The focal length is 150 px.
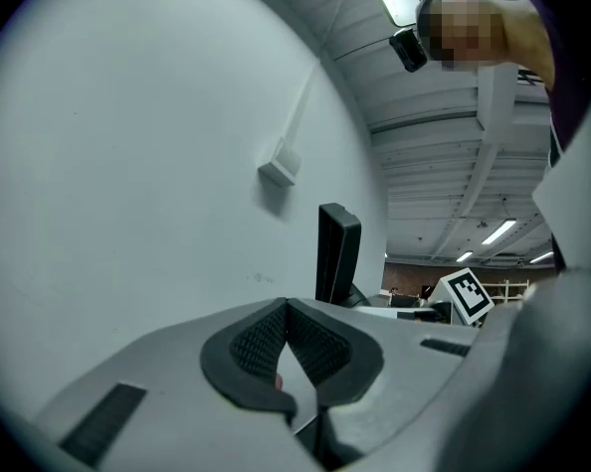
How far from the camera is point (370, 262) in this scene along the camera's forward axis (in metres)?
1.142

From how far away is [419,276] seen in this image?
5029mm

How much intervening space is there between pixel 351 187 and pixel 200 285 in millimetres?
791

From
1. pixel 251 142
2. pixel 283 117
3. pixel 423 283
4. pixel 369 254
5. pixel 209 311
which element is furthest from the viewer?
pixel 423 283

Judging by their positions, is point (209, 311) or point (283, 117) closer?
point (209, 311)

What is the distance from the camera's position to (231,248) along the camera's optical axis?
0.885ft

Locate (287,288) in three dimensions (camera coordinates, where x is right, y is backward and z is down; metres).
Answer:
(-0.022, -0.395, 0.143)

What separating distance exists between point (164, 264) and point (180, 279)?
0.116 feet

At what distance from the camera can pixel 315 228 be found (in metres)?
0.490

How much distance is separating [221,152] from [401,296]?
14.447 ft

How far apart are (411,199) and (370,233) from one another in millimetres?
1988

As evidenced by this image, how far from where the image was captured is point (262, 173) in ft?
1.035

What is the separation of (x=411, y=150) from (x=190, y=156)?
7.121 ft

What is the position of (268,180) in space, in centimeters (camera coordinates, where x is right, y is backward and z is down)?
(-6.3, -33.0, -12.9)

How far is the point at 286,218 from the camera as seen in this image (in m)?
0.381

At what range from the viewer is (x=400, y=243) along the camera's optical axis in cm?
454.8

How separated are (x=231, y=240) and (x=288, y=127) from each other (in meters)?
0.339

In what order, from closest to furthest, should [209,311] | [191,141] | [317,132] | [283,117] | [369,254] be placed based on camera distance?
1. [191,141]
2. [209,311]
3. [283,117]
4. [317,132]
5. [369,254]

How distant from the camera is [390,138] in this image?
1255 millimetres

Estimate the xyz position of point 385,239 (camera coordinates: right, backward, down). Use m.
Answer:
(1.184, -1.830, 0.060)

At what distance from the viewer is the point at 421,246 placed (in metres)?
4.322

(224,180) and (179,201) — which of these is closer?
(179,201)

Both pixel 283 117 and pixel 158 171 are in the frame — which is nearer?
pixel 158 171
